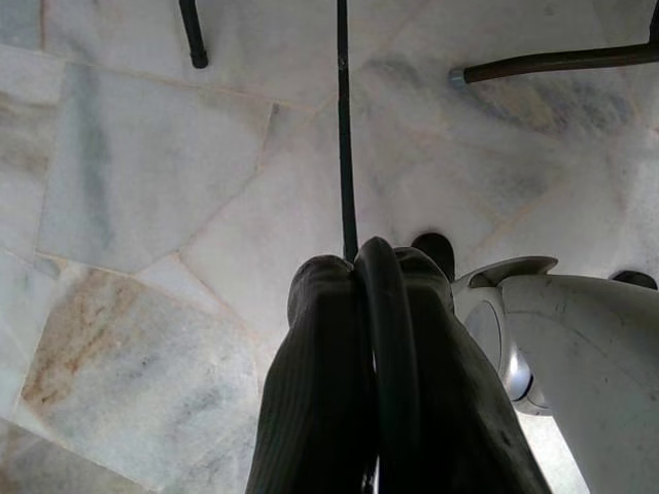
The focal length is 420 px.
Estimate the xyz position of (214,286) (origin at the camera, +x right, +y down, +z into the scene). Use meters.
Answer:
(-0.186, 0.064, 0.654)

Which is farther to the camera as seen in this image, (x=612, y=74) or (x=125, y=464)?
(x=125, y=464)

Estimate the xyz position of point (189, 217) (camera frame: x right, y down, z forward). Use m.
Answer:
(-0.224, -0.044, 0.652)

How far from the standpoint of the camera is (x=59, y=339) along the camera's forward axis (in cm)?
68.6

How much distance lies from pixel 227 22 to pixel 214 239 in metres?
0.328

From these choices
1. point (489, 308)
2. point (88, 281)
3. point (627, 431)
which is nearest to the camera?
point (627, 431)

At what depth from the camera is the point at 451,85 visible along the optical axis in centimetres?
60.4

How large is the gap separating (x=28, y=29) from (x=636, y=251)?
994 millimetres

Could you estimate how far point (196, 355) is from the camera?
664 mm

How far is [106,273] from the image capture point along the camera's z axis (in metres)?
0.672

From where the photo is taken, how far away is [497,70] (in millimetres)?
539

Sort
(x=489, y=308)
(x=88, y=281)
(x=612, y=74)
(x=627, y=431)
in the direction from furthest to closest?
(x=88, y=281)
(x=612, y=74)
(x=489, y=308)
(x=627, y=431)

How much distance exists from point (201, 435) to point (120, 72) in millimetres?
591

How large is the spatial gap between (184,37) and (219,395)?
560 mm

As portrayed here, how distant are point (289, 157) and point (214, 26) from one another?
0.752 feet

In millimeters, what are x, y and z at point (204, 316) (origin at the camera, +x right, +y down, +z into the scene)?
(-204, 112, 659)

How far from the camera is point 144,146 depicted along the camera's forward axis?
25.75 inches

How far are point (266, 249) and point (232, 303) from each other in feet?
0.330

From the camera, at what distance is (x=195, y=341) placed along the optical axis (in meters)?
0.663

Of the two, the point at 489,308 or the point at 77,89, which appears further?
the point at 77,89

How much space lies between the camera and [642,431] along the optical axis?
0.160m

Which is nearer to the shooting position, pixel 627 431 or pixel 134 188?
pixel 627 431

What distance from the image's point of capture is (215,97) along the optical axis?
636 mm
